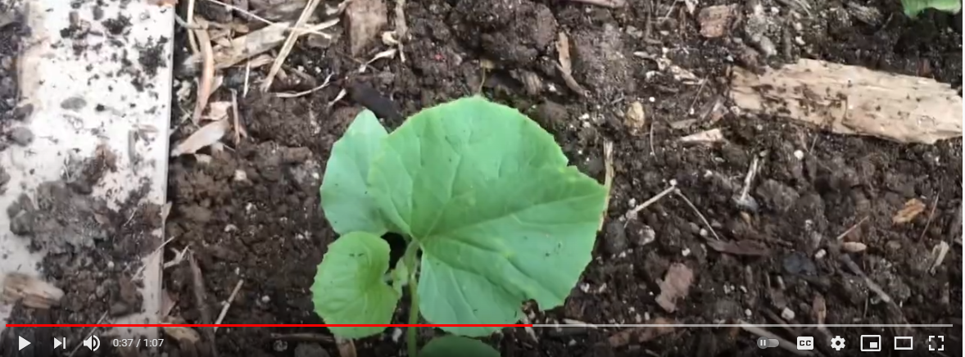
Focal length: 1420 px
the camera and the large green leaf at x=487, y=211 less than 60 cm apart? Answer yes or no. Yes
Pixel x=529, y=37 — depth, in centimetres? 49
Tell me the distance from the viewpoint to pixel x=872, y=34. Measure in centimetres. 51
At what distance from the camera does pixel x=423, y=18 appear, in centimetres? 50
